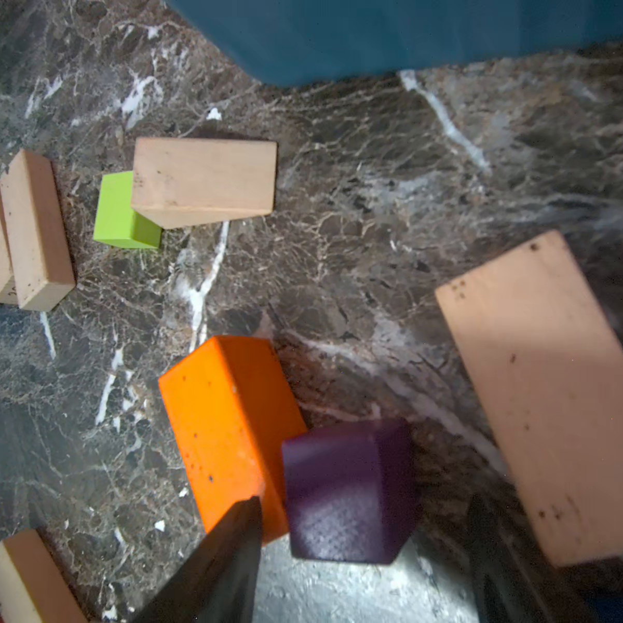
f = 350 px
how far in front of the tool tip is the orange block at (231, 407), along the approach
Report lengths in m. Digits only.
0.02
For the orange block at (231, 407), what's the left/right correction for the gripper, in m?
left by 0.04
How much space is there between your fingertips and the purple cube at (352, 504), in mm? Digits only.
14
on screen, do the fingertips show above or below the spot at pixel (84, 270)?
below
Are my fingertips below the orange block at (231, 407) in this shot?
yes
